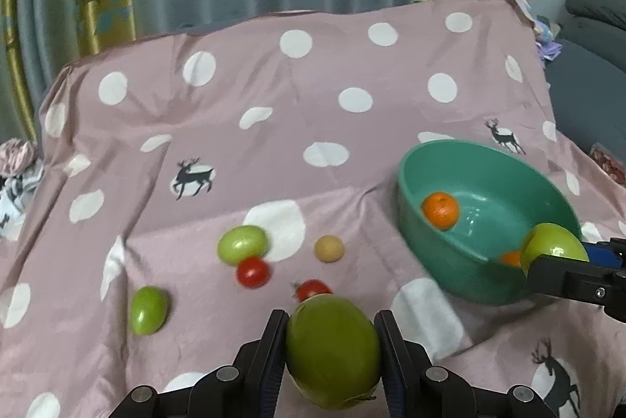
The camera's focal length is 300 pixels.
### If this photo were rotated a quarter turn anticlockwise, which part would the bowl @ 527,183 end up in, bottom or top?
Top

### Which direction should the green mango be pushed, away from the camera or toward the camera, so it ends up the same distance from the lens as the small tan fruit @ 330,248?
Away from the camera

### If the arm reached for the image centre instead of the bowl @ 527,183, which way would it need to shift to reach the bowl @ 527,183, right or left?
Right

